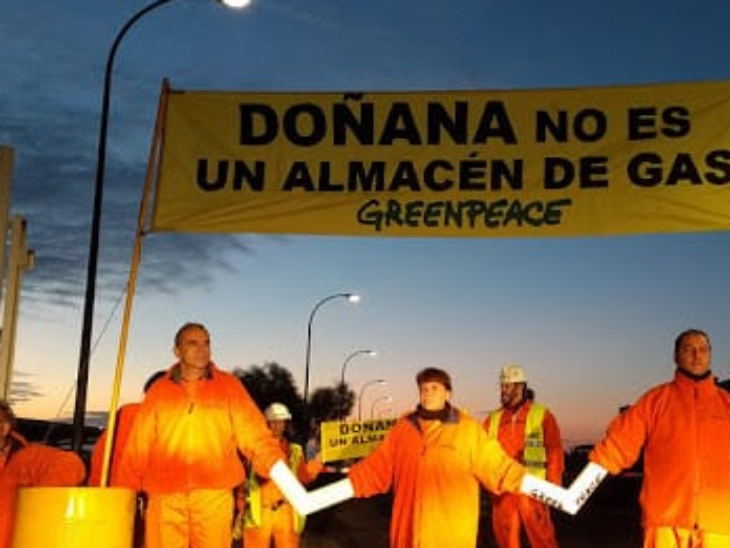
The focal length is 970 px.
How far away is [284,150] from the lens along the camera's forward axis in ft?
22.7

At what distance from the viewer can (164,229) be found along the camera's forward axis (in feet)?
22.6

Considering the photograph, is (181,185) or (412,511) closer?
(412,511)

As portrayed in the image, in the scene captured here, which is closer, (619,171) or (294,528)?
(619,171)

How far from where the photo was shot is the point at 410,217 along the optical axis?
662 cm

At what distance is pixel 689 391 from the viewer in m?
5.59

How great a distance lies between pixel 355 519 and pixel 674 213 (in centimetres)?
1532

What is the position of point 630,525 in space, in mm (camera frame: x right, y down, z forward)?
(5407, 5137, 19447)

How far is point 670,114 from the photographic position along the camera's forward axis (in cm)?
638

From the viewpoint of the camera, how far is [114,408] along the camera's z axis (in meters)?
6.14

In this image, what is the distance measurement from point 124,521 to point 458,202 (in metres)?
2.89

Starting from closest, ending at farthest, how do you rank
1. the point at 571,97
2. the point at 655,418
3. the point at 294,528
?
the point at 655,418 < the point at 571,97 < the point at 294,528

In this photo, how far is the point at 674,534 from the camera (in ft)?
17.6

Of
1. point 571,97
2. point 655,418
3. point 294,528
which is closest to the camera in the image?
point 655,418

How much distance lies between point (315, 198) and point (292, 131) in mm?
525

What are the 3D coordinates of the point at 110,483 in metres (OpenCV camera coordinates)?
(-1.58, 1.31, 6.32)

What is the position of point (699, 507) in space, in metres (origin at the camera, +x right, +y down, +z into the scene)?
(1.88, 1.31, 5.33)

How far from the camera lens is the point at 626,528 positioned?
1892 centimetres

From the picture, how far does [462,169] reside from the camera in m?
6.61

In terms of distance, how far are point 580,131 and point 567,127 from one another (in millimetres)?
91

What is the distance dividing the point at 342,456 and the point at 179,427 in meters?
4.98

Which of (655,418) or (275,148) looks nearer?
(655,418)

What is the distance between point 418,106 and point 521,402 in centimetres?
347
